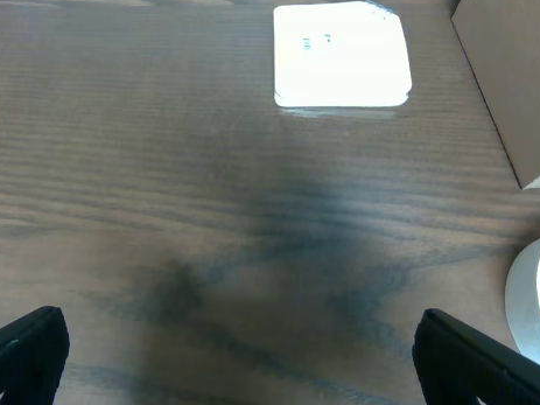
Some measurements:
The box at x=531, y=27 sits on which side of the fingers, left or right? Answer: right
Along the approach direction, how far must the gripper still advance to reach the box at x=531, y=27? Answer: 13.2 centimeters
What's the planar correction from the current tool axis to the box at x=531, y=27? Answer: right 14.5 centimeters; up 6.5 centimeters
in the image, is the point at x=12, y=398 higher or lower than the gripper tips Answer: lower
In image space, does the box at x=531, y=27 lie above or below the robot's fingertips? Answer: above
